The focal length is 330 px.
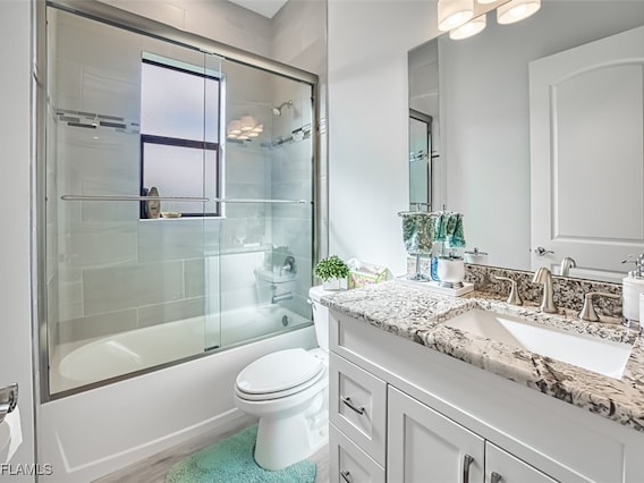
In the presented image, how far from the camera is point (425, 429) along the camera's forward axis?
85 centimetres

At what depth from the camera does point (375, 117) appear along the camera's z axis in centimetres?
175

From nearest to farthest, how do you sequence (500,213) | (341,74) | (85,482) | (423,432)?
(423,432) < (500,213) < (85,482) < (341,74)

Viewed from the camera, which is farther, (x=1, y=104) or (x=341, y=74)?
(x=341, y=74)

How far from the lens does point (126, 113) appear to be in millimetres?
2176

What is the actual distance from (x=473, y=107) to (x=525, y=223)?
1.69ft

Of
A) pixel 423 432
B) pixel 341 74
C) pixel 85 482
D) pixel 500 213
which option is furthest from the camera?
pixel 341 74

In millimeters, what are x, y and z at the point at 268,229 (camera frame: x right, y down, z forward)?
(-432, -97, 2683)

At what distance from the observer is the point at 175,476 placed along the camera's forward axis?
58.0 inches

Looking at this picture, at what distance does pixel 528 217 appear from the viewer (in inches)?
44.9

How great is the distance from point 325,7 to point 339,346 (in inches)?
84.0

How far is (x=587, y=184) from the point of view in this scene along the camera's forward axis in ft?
3.26

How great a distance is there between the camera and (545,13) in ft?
3.57

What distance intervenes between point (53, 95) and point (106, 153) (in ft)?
1.32

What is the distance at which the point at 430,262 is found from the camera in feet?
4.79

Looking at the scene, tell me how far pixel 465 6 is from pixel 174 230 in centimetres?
214

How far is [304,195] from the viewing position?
2356 millimetres

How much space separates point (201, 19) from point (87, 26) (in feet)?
2.30

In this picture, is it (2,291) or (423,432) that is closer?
(423,432)

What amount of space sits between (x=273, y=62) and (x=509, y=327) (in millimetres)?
2107

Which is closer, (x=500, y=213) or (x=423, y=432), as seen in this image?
(x=423, y=432)

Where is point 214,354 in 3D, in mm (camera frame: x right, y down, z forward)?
(-599, 635, 1874)

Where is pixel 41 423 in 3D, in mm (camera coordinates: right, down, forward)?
(-1161, 755, 1415)
